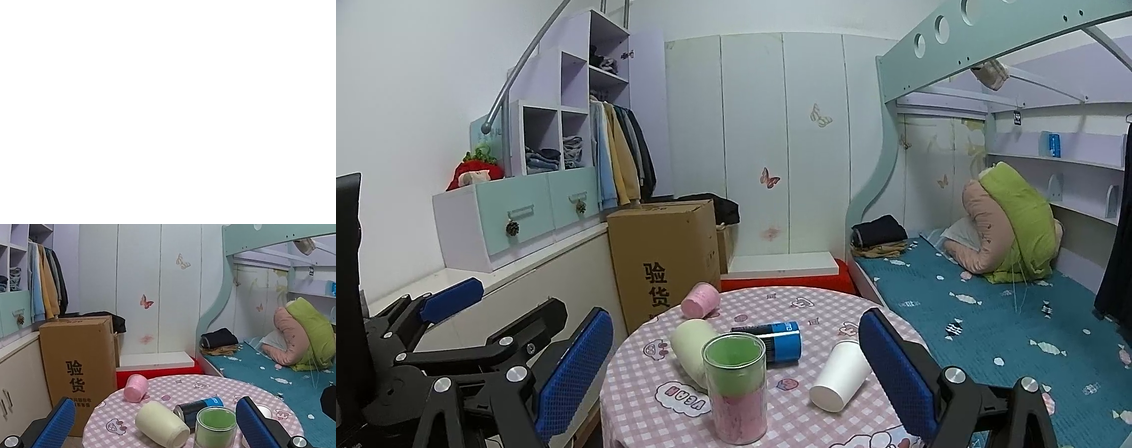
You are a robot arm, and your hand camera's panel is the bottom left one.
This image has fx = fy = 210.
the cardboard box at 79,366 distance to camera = 120 cm.
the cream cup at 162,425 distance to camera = 39 cm.
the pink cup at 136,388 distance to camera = 58 cm.
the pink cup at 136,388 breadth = 7 cm.
